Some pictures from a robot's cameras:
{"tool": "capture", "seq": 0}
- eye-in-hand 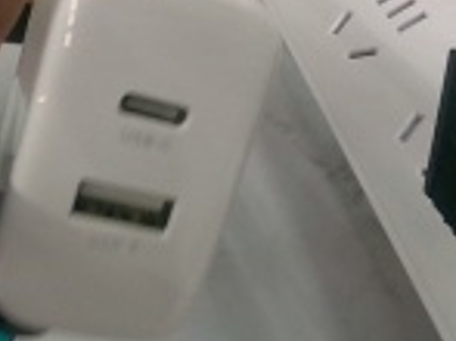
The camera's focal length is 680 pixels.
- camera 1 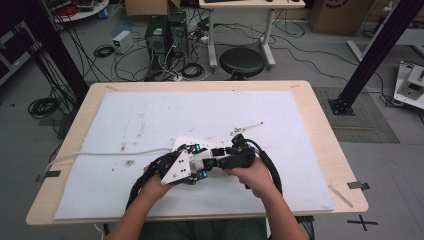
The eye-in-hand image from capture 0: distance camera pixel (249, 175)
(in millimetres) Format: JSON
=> {"answer_mm": 218}
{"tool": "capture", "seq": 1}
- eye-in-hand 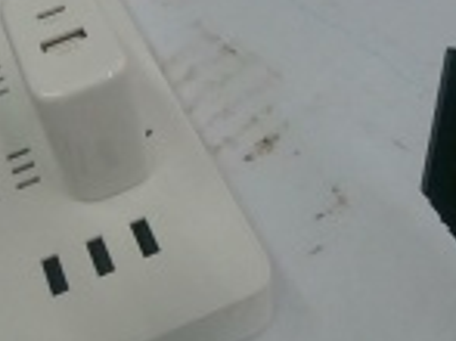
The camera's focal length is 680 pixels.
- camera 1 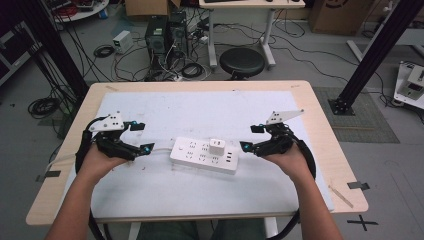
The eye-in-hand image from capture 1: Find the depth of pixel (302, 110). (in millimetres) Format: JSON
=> {"answer_mm": 257}
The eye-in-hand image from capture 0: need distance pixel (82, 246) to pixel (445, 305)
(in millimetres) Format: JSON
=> {"answer_mm": 79}
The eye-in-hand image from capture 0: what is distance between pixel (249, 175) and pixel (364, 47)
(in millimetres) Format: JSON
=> {"answer_mm": 57}
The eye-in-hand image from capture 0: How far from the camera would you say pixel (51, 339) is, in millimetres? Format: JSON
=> {"answer_mm": 223}
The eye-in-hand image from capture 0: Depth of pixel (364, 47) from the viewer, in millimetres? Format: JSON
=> {"answer_mm": 182}
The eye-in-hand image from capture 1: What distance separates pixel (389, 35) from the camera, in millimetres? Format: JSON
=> {"answer_mm": 276}
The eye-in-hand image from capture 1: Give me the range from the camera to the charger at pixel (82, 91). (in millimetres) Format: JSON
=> {"answer_mm": 168}
